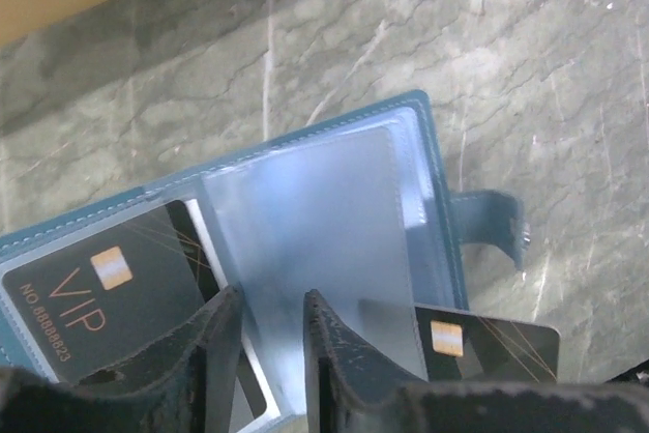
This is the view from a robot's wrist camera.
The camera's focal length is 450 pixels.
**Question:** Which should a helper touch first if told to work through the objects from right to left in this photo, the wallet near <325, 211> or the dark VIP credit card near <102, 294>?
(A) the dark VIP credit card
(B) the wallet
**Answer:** B

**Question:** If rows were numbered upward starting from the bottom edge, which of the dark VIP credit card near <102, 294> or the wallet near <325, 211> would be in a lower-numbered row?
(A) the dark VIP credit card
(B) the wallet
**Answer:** A

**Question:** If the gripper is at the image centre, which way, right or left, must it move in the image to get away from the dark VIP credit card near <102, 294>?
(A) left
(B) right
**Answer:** B

